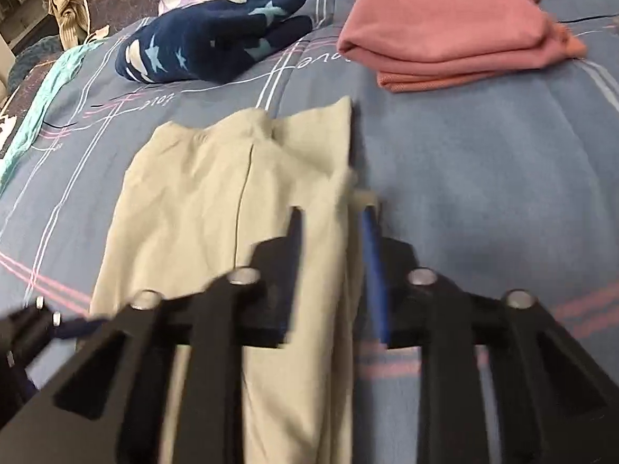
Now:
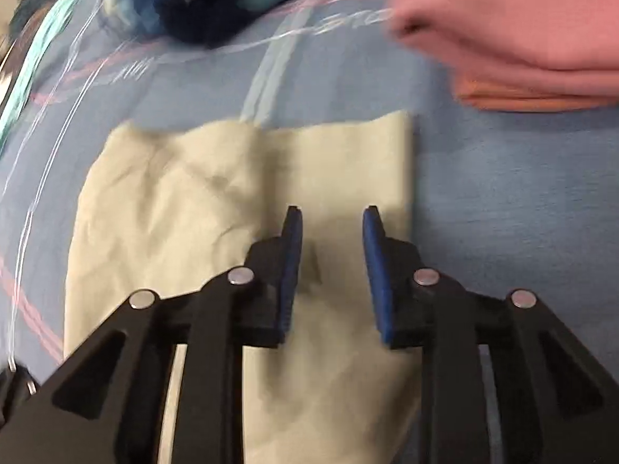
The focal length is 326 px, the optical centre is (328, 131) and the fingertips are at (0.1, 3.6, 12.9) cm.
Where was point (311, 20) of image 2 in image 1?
[295, 60]
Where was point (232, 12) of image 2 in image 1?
[241, 58]
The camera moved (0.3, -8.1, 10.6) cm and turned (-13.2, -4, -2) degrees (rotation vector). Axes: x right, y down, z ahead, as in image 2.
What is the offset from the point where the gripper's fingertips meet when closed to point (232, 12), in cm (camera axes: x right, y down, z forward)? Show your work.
In image 1: (241, 58)
Lens distortion: too large to triangulate
Depth ≈ 25.2 cm
Right of the camera ≈ -8.0 cm
Down from the camera ≈ -10.0 cm
From the fingertips = (right, down, depth) - fingertips = (-8.0, -10.0, 25.2) - (0.1, 3.6, 12.9) = (-8.1, -13.6, 12.3) cm
Between the fingers? no
